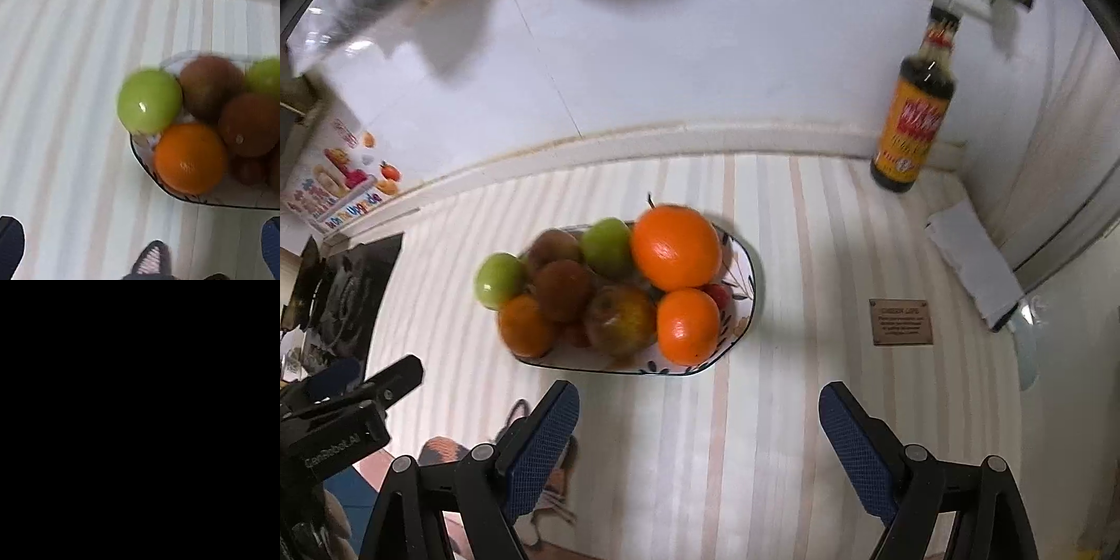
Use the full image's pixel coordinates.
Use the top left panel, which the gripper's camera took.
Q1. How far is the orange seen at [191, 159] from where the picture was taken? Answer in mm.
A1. 246

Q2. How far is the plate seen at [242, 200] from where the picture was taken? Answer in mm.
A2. 278

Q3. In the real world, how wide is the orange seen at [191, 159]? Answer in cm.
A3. 6.0

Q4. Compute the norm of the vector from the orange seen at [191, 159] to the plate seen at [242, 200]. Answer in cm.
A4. 7.5

